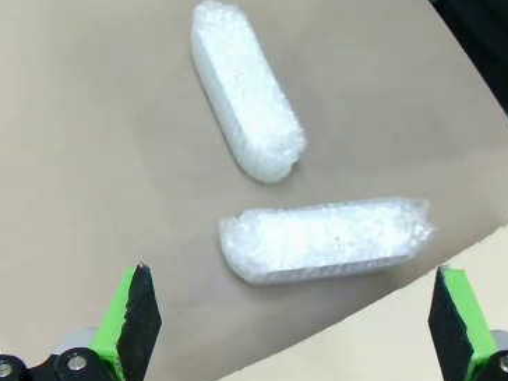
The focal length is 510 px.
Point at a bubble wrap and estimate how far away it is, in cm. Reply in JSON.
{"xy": [261, 129], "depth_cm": 42.9}
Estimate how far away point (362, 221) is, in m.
0.40
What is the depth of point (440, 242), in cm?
48.4
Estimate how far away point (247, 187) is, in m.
0.49
